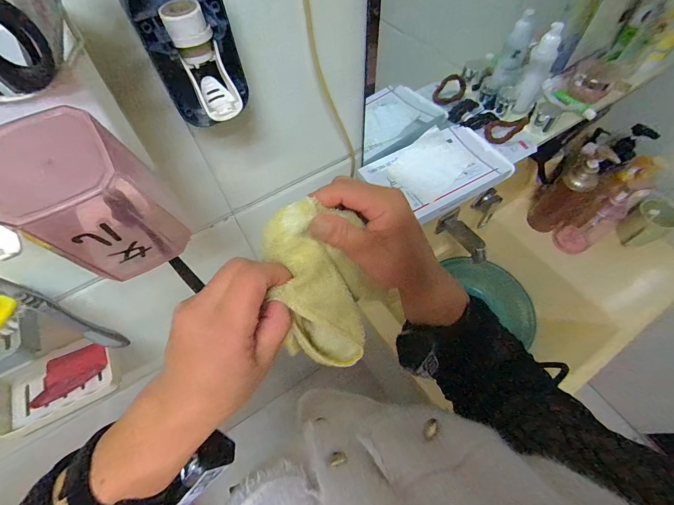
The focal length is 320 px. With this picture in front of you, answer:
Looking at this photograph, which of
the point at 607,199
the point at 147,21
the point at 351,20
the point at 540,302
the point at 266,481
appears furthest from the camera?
the point at 540,302

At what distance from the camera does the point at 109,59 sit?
0.245 meters

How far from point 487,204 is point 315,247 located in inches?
26.27

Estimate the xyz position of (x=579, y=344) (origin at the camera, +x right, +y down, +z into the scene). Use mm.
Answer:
(702, 268, 917)

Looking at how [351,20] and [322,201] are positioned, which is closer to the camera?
[322,201]

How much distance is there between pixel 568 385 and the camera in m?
1.008

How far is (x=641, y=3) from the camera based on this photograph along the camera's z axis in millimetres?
607

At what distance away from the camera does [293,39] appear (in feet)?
1.011

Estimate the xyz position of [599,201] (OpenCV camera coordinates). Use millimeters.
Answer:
(593, -116, 715)

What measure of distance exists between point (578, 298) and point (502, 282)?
0.204 meters

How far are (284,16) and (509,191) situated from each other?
799mm

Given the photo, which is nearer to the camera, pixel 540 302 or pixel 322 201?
pixel 322 201

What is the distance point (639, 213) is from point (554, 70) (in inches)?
16.57

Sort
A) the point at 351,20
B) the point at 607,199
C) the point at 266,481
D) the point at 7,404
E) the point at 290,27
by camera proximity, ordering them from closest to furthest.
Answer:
the point at 266,481 < the point at 290,27 < the point at 351,20 < the point at 7,404 < the point at 607,199

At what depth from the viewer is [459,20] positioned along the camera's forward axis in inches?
41.99

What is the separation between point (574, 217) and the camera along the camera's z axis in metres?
0.789

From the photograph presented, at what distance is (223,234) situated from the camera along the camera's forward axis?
0.448 metres

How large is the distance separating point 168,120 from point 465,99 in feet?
1.718

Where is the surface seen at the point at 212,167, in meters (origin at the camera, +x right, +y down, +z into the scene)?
(-0.144, -0.098, 0.367)

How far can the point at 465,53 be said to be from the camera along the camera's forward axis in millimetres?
1123

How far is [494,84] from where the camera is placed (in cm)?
57.2

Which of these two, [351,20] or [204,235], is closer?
[351,20]

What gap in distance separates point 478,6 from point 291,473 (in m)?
1.270
